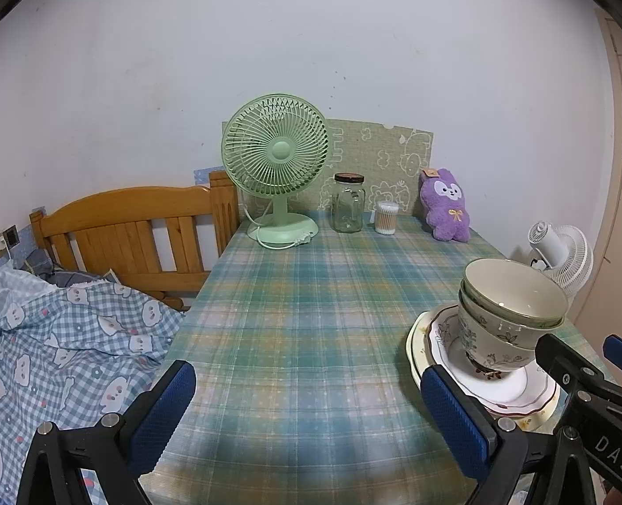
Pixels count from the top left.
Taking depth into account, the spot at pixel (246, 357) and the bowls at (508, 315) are 28.0cm apart.
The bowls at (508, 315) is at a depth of 17.7cm.
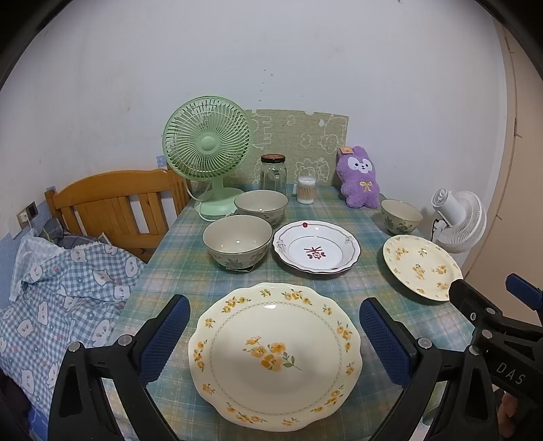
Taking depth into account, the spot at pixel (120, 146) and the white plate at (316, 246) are 78.9cm apart.
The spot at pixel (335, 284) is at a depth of 35.3cm.
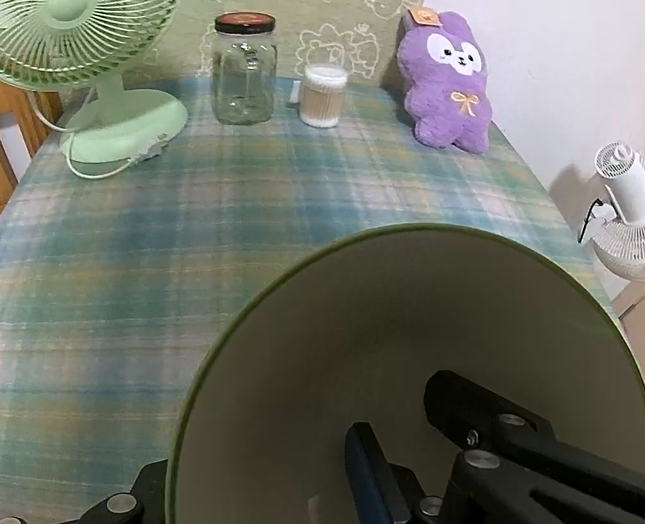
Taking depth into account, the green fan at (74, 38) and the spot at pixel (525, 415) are 39.3cm apart.
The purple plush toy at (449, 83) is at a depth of 47.3cm.
